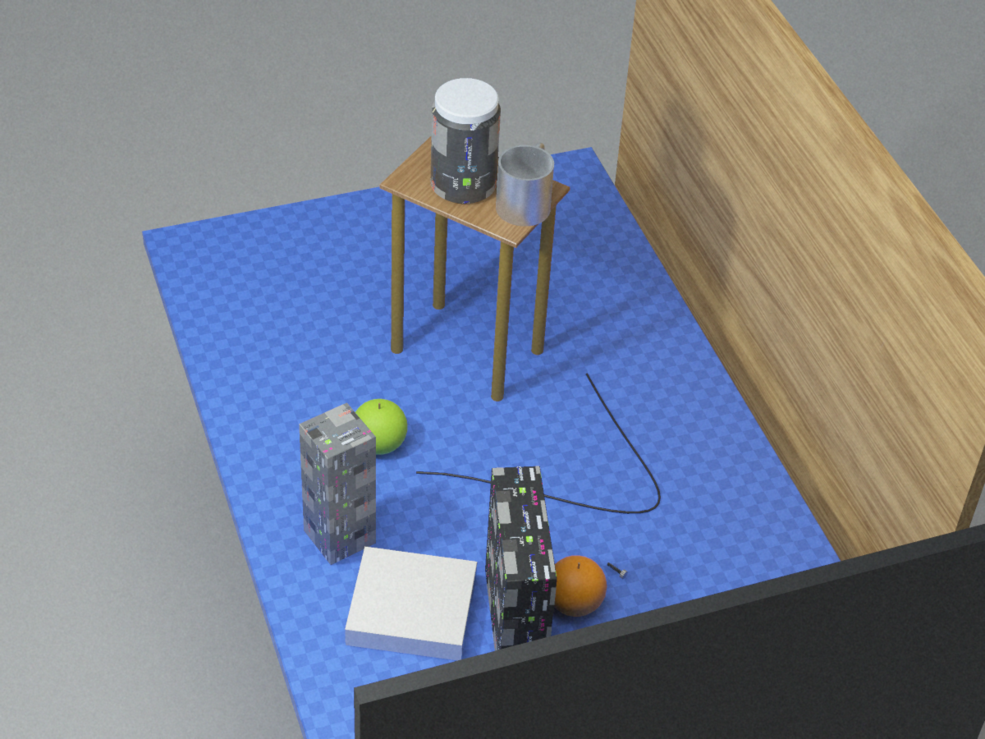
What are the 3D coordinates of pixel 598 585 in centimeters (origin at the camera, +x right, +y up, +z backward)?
(13.4, -27.2, -234.6)

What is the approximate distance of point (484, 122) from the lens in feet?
7.80

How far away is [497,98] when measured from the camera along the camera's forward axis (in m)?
2.39

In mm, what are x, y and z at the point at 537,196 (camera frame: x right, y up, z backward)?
(58, 223, -2409)

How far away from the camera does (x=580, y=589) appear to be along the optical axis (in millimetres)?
2336

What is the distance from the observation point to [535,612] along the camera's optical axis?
7.264ft

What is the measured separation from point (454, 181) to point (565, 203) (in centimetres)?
55.1

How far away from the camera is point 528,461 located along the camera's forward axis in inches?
101.08

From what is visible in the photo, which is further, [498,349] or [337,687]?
[498,349]

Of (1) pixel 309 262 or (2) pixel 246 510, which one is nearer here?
(2) pixel 246 510

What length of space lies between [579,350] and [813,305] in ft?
1.23

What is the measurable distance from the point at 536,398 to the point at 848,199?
1.809ft

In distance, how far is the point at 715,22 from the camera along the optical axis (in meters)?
2.63

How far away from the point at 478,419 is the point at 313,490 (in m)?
0.34

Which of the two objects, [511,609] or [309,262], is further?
[309,262]

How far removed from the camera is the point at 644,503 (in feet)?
8.28

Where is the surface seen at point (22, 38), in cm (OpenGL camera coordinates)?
(-113.3, 79.9, -449.4)

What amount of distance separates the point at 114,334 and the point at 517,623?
1.80 m

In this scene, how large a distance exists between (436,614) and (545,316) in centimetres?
52.6

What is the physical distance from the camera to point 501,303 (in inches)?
98.83

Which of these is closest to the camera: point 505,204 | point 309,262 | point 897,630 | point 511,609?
point 897,630

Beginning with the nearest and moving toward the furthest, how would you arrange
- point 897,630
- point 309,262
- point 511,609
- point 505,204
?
point 897,630
point 511,609
point 505,204
point 309,262

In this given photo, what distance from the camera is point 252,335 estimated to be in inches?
107.00
